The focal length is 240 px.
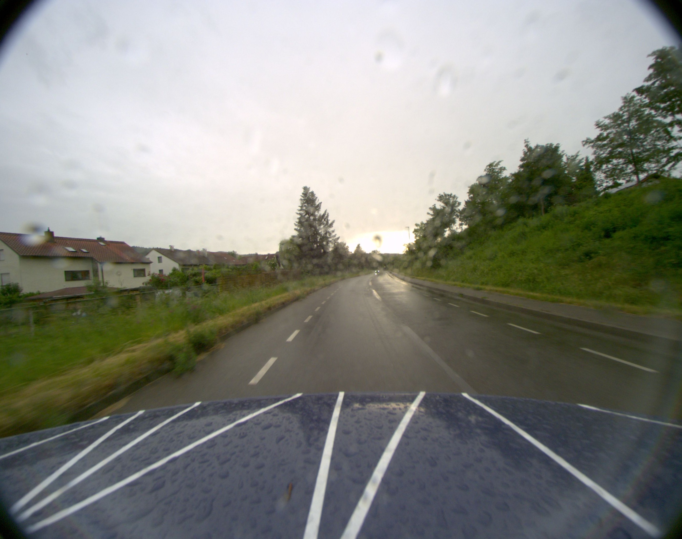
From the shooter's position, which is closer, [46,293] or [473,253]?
[473,253]

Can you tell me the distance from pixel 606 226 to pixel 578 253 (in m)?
1.71

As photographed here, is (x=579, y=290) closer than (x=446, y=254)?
Yes

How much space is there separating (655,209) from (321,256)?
34.3m

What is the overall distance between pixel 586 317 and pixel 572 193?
31.7 m

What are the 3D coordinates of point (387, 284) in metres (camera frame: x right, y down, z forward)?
(4.58, 1.25, 24.15)

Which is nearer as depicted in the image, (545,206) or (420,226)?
(545,206)

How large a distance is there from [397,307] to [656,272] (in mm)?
8494

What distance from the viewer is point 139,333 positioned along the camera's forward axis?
5.11 m

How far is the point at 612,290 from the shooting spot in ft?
26.7

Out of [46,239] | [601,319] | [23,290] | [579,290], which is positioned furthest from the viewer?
[46,239]

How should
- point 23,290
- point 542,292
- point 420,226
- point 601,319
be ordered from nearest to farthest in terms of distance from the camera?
1. point 601,319
2. point 542,292
3. point 23,290
4. point 420,226

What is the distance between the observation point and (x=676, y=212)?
27.8 feet

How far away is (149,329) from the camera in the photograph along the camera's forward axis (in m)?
5.22

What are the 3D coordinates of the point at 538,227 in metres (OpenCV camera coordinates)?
(14.87, -3.40, 18.10)

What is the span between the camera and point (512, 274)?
13.6 m

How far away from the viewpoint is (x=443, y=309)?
9.35 meters

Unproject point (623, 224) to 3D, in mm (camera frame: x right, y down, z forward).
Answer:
(12620, -2146, 10755)

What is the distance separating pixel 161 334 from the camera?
17.0 feet

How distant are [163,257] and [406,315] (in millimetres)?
51035

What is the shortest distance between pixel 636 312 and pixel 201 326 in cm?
1155

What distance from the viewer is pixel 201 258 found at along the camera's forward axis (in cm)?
5089

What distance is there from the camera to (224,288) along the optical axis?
1700cm
